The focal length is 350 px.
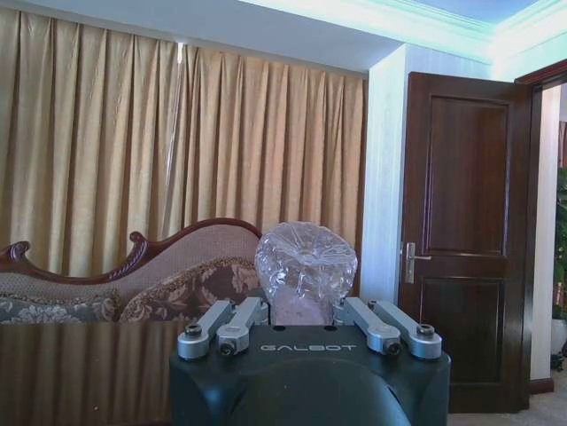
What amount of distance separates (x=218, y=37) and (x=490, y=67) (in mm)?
1884

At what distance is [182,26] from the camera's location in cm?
219.2

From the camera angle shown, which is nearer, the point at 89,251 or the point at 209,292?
the point at 209,292

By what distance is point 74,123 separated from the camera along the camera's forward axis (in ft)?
7.698

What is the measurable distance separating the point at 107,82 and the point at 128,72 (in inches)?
6.46

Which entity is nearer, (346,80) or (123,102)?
(123,102)

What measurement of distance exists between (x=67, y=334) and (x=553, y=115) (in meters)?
2.932

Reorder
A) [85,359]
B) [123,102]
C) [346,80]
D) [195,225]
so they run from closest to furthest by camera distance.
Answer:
[85,359] → [195,225] → [123,102] → [346,80]

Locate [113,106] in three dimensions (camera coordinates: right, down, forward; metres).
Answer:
(-1.167, -0.768, 2.423)

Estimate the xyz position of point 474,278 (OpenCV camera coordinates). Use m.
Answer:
(1.161, 0.375, 2.053)

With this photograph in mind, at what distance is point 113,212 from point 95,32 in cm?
125.2

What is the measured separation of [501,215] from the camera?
6.839ft

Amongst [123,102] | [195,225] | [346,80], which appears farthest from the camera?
[346,80]

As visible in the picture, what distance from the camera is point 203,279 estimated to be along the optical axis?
179.3cm

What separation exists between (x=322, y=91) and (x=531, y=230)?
1.820 m

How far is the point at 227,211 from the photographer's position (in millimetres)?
2644

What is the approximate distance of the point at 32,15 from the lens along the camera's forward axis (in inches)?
88.98

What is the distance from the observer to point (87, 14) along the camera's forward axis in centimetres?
212.8

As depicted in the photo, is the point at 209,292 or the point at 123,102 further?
the point at 123,102

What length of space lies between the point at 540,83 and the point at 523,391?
1.877m

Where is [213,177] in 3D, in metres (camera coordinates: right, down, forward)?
(-0.512, -0.287, 2.669)

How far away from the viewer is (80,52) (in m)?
2.351

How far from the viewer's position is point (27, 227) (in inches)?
88.43
